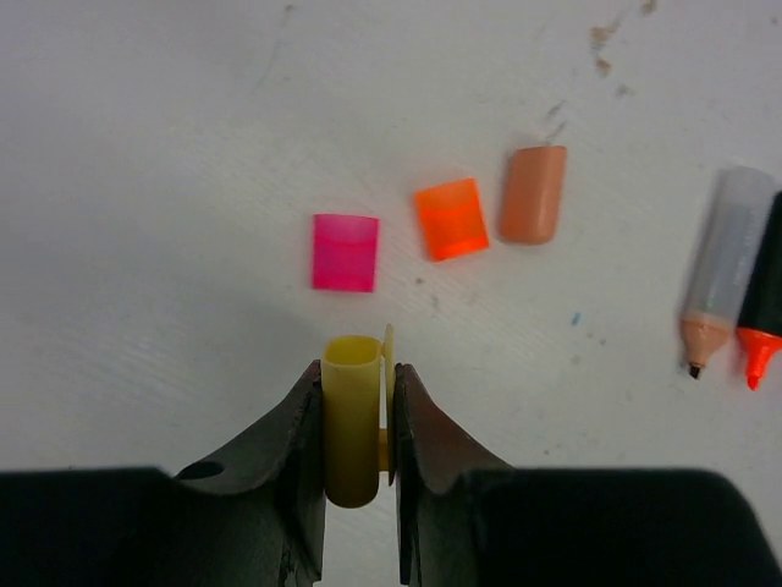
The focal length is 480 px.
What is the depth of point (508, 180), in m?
0.21
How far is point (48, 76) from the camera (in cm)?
17.9
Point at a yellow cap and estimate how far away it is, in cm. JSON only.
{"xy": [351, 434], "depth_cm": 11.2}
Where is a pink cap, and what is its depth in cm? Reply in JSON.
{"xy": [345, 252], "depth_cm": 19.0}
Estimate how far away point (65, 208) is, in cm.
18.2
